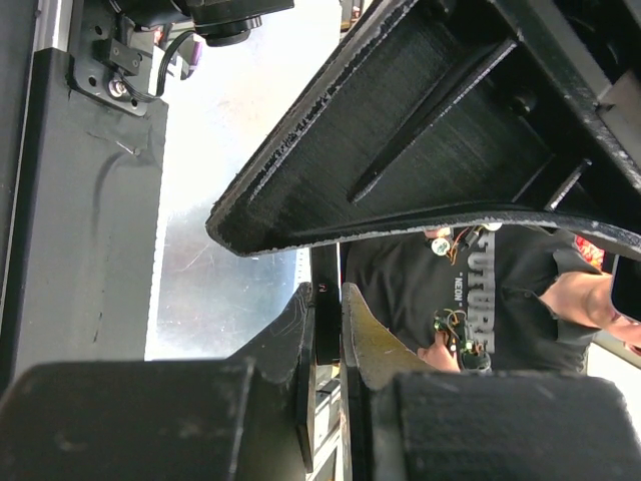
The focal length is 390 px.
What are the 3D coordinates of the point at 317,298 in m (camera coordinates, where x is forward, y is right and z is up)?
(0.115, -0.002, -0.017)

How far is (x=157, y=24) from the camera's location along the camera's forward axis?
0.318 meters

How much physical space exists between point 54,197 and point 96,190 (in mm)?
35

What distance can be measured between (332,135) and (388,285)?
1.037 m

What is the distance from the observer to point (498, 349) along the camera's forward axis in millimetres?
1022

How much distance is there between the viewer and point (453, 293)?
3.634 ft

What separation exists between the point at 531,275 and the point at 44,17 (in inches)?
42.77

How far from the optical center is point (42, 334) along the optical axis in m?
0.275

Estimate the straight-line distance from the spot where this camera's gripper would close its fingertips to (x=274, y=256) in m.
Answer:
0.485

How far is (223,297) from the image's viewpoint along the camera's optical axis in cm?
49.6

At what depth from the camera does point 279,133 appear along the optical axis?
0.289 feet

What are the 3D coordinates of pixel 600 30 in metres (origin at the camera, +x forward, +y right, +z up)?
(0.081, 0.058, 0.044)

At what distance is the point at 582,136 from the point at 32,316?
327mm

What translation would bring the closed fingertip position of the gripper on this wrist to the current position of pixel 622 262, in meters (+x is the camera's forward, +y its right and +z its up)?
(0.003, 0.116, 0.011)

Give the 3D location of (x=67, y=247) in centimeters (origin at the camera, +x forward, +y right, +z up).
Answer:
(28.9, -19.3, -0.4)

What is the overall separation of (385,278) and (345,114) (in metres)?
1.038

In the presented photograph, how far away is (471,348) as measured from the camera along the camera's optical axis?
1047mm

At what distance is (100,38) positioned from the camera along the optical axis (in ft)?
0.974

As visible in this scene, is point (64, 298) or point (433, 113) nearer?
point (433, 113)

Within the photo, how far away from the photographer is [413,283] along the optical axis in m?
1.102

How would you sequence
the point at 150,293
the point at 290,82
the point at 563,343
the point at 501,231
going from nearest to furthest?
the point at 150,293 < the point at 290,82 < the point at 563,343 < the point at 501,231

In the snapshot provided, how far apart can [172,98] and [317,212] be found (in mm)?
352

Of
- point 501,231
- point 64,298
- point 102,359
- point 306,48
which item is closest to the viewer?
point 64,298

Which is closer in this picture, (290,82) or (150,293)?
(150,293)

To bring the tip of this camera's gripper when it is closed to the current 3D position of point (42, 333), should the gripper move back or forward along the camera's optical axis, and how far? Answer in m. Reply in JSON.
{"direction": "forward", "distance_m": 0.126}

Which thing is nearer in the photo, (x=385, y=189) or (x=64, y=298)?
(x=385, y=189)

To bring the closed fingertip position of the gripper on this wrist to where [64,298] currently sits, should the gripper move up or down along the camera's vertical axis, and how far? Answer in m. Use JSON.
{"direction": "down", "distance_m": 0.023}
